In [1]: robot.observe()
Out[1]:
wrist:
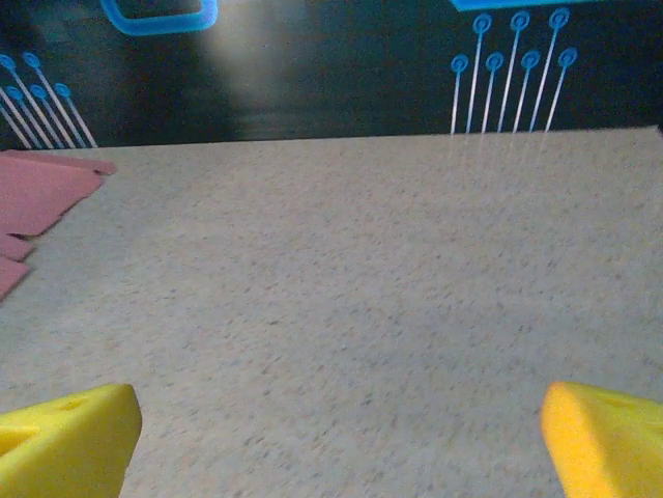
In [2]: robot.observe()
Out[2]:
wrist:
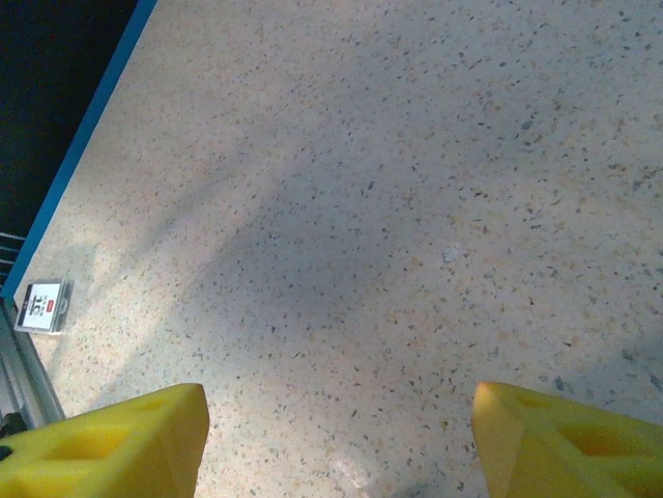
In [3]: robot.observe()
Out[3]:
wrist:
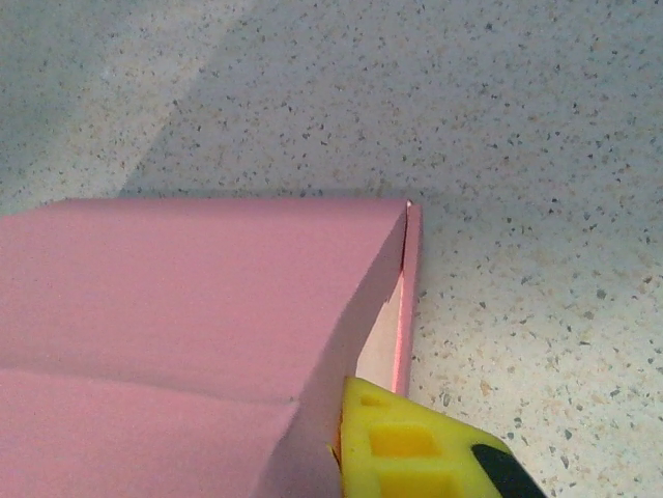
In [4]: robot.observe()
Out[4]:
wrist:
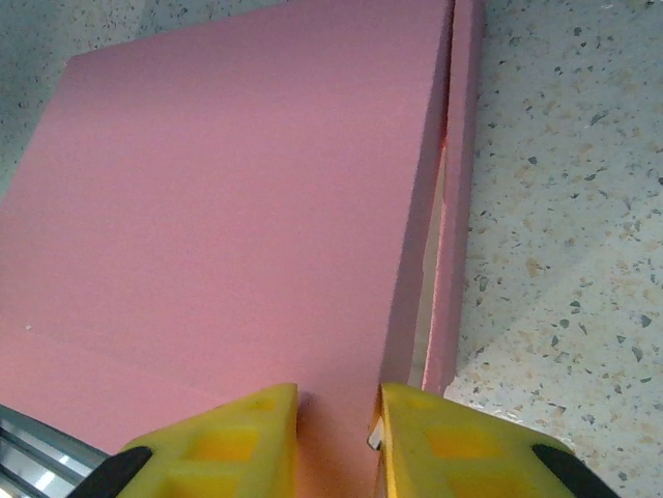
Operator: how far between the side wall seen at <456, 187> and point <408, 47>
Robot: 0.041m
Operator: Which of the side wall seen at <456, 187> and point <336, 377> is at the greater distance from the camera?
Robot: the side wall seen at <456, 187>
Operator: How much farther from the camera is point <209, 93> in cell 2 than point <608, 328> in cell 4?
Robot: 0.231m
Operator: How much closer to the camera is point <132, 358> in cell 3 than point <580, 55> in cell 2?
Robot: 0.108m
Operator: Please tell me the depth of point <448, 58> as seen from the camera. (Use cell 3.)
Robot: 0.211m
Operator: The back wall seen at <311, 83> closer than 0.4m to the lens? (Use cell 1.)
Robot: no
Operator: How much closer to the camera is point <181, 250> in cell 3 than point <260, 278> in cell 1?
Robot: 0.246m
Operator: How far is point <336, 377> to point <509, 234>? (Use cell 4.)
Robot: 0.080m
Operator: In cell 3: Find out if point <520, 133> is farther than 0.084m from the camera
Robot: yes
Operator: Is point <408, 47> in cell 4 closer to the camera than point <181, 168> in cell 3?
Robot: yes
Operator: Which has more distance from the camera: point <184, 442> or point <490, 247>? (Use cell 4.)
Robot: point <490, 247>
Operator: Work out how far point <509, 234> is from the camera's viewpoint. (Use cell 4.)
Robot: 0.136m
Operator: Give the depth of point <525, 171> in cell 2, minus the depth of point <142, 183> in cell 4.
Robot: 0.045m
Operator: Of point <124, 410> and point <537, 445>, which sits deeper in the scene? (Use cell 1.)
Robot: point <537, 445>
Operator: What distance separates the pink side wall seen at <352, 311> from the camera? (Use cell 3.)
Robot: 0.097m
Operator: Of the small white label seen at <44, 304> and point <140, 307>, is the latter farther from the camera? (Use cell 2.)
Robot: no
